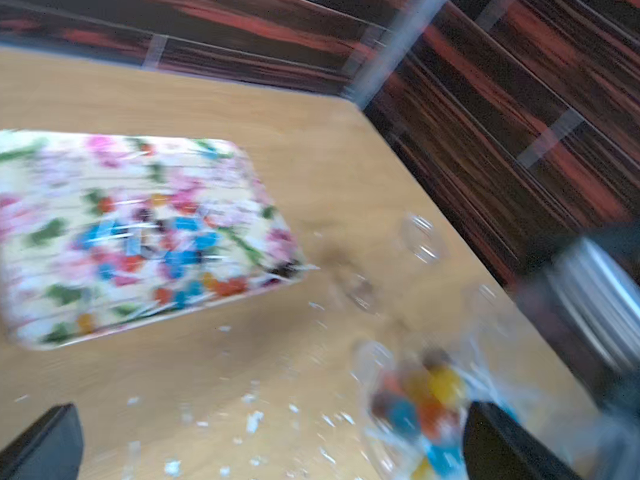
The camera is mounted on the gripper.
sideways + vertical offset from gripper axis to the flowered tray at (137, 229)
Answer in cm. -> left 12.4 cm, then down 11.5 cm
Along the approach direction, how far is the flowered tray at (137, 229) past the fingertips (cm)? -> 27.5 cm
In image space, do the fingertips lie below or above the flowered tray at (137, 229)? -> below
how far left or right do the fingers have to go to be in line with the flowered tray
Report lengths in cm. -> left 12.4 cm
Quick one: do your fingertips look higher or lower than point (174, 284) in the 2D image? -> lower
